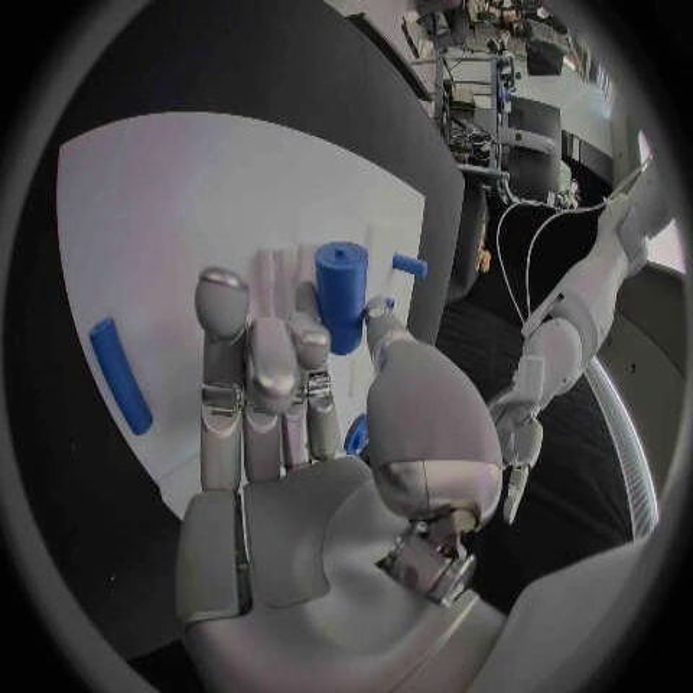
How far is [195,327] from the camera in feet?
0.304

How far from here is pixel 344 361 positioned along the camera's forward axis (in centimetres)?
22.3

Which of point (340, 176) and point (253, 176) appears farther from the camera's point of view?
point (340, 176)

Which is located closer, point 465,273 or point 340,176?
point 340,176

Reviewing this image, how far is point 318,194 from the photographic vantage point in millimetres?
126

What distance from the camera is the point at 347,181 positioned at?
141mm

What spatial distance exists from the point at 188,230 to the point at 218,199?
0.068 ft

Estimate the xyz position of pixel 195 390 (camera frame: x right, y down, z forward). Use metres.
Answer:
(-0.092, 0.022, 0.101)

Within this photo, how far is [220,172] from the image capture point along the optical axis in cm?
7.5

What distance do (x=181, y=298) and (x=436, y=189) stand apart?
418mm

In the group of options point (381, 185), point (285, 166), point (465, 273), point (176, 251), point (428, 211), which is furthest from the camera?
point (465, 273)

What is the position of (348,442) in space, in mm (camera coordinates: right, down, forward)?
(12, 123, 296)

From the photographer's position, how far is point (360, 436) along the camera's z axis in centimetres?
30.6

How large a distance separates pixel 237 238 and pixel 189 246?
0.028m

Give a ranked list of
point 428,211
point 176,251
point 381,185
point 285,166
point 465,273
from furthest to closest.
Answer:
1. point 465,273
2. point 428,211
3. point 381,185
4. point 285,166
5. point 176,251

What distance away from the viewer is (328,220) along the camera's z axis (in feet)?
0.462

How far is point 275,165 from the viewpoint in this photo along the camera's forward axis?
0.096 m

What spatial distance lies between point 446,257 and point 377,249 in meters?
0.415

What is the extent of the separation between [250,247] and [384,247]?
0.157m

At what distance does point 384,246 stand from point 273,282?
143mm

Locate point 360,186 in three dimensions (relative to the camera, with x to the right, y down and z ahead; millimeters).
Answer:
(17, -116, 154)

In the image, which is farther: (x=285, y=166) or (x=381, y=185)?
(x=381, y=185)

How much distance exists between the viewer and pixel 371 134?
0.489 ft
